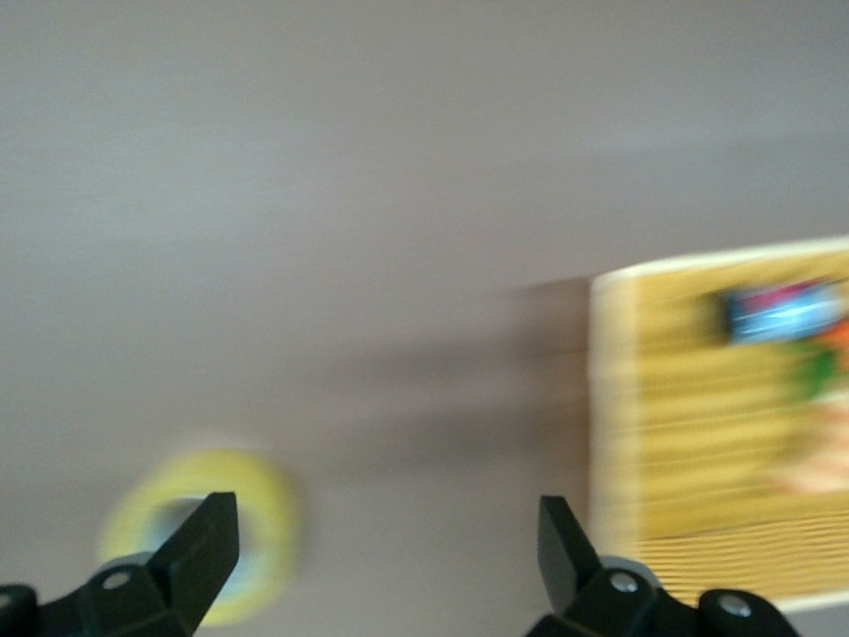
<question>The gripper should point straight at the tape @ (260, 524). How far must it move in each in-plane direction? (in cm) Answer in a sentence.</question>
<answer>Centering the claw on the tape @ (260, 524) means moving it 11.7 cm left and 12.5 cm down.</answer>
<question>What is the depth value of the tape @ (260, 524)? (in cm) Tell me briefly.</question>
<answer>The scene depth at the tape @ (260, 524) is 39.6 cm.</answer>
